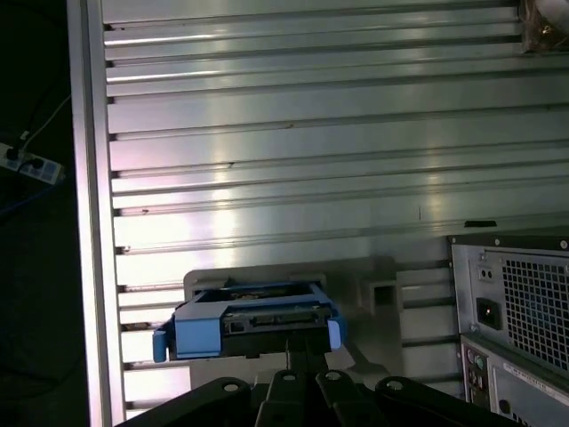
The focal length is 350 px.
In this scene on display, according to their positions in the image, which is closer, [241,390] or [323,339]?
[241,390]

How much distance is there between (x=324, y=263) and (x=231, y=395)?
268 mm

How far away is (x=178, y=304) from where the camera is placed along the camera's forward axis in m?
0.366

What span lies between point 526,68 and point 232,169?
34.1cm

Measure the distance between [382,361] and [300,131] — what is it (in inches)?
10.02

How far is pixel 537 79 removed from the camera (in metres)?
0.383

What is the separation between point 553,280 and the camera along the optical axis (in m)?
0.246

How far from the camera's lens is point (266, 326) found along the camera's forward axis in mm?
212

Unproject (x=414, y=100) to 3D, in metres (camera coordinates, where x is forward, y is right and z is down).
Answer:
(0.380, 0.143, -0.126)

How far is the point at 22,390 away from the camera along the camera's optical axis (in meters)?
1.159

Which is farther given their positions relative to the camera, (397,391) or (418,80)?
(418,80)

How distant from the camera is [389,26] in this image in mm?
383

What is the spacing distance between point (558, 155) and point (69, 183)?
130.5 cm

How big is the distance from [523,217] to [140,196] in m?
0.410

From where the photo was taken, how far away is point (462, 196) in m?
0.376

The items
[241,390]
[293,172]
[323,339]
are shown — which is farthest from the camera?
[293,172]

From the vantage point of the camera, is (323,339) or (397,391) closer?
(397,391)

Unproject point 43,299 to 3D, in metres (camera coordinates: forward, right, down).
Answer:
(1.172, -0.803, 0.275)

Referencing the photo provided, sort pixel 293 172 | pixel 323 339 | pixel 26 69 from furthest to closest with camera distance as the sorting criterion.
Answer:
pixel 26 69 → pixel 293 172 → pixel 323 339

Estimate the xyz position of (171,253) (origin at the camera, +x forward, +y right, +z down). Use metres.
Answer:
(0.368, -0.116, 0.038)

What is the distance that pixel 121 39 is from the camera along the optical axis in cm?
37.7

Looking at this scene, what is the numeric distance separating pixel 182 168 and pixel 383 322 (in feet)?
0.867

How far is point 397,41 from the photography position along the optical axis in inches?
15.05
